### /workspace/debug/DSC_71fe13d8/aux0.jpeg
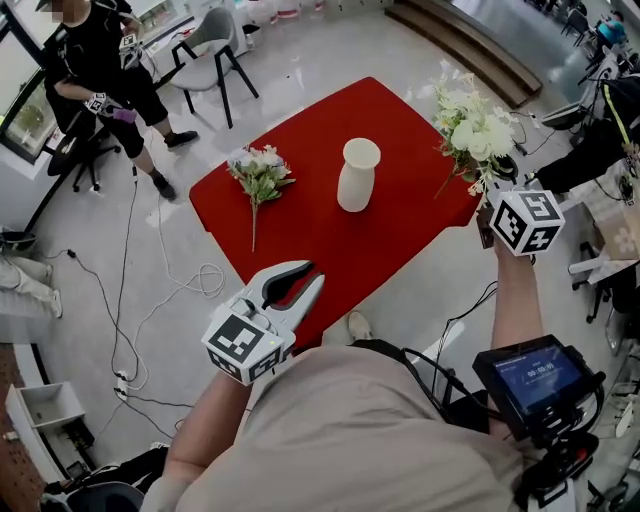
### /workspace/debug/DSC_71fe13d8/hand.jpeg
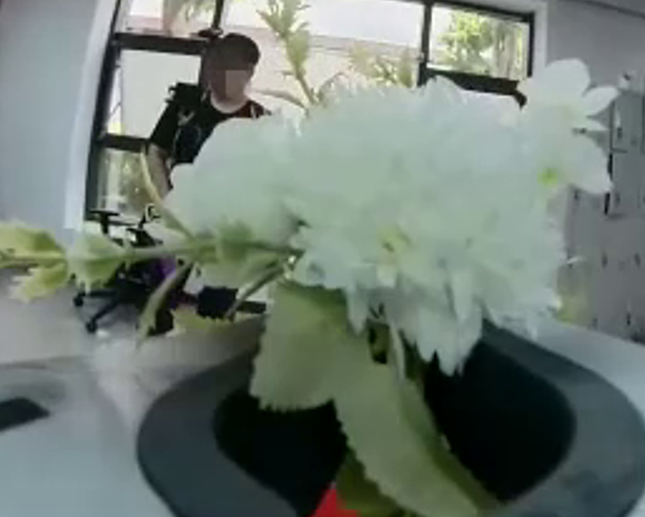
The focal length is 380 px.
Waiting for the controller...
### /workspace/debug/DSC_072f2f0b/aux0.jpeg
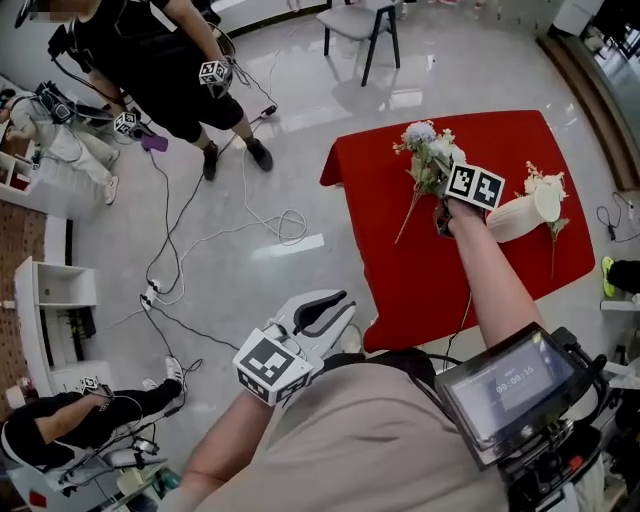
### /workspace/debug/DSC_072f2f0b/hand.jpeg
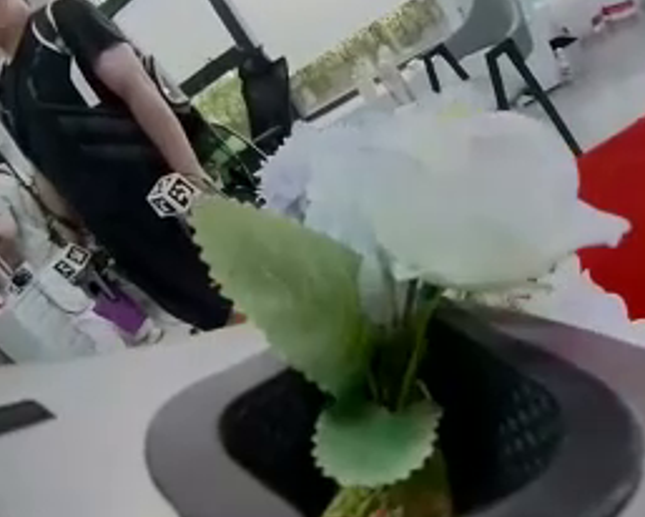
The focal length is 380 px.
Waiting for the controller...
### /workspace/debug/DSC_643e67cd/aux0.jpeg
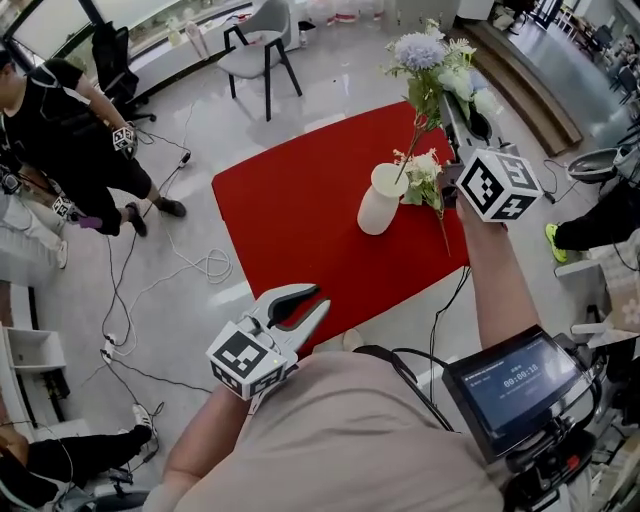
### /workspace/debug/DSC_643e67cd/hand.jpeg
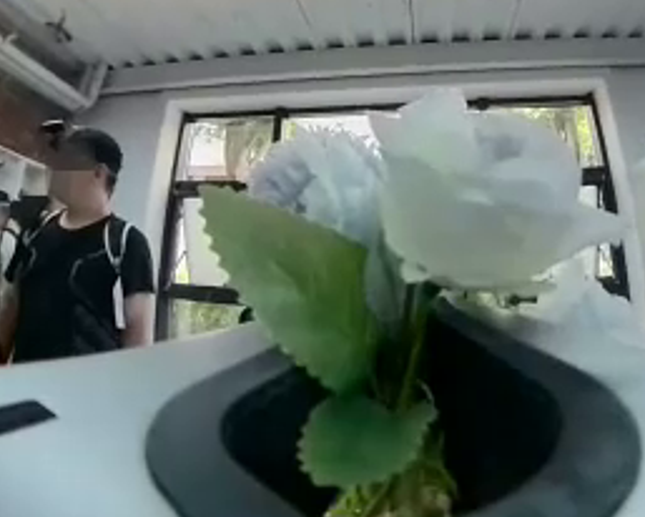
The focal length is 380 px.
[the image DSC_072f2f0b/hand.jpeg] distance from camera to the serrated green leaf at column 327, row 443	0.10m
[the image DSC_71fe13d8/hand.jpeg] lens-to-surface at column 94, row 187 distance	3.13m
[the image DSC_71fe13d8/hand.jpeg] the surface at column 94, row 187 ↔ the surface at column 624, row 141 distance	4.14m
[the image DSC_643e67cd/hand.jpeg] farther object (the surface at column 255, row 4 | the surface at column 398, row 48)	the surface at column 398, row 48
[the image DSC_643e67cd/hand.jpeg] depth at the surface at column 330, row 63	2.60m
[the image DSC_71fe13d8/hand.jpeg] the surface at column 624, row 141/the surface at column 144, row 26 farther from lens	the surface at column 144, row 26
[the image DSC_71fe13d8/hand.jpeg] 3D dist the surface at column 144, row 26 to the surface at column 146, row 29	0.04m
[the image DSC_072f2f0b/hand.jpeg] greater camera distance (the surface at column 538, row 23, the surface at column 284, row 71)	the surface at column 284, row 71
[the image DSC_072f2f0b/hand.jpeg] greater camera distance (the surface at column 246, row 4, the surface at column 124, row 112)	the surface at column 246, row 4
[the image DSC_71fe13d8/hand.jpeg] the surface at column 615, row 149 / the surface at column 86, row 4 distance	4.21m
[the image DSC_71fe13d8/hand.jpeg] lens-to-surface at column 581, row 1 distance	2.10m
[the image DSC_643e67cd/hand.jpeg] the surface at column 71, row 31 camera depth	2.51m
